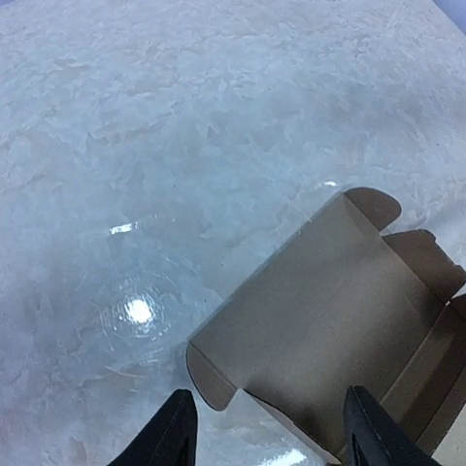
From the wrist camera, does the box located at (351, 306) show up left or right of the gripper?
Answer:
Right
What is the depth gap between the gripper fingertips and the box, along the approach direction only?
Answer:
Roughly 15 cm
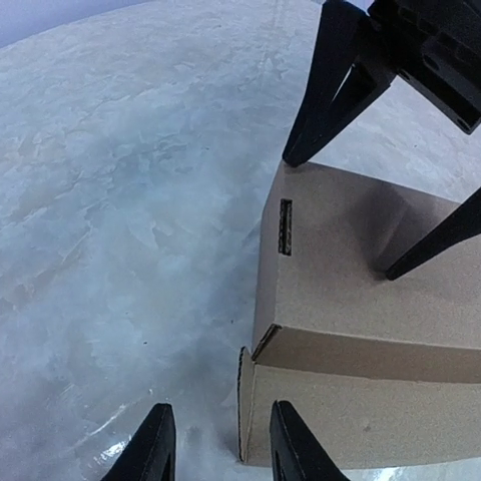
From the wrist camera, does the box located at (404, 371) show up left or right of the gripper?
Answer:
Right
What is the depth gap between the gripper fingertips and the box, along the approach direction only?
Answer:
Roughly 4 cm
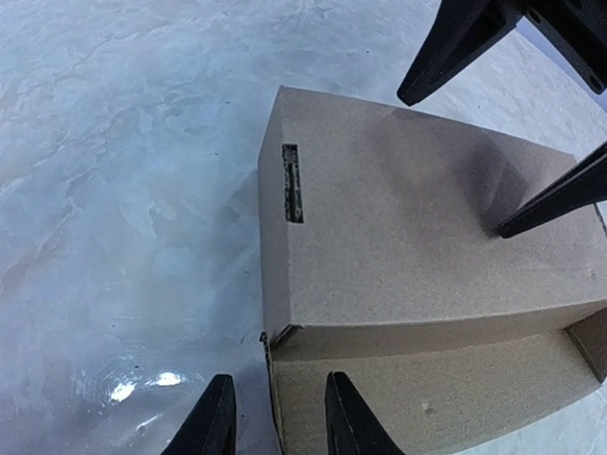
From the wrist camera, does the box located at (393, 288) show up left or right of the gripper?
Answer:
Right
